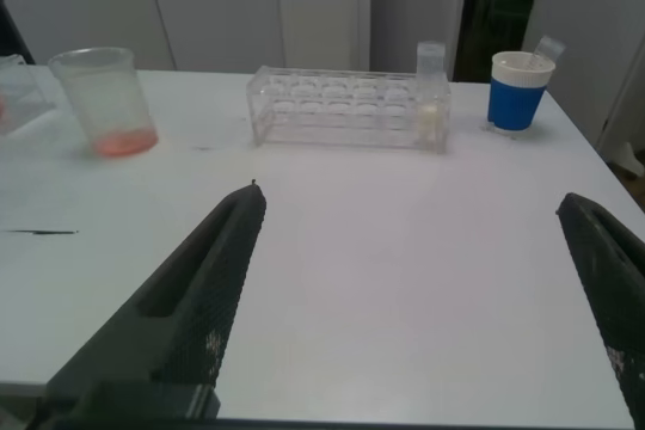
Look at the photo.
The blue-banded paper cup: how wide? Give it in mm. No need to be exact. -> 64
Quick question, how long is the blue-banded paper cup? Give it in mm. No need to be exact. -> 102
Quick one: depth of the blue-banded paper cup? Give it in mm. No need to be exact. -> 466
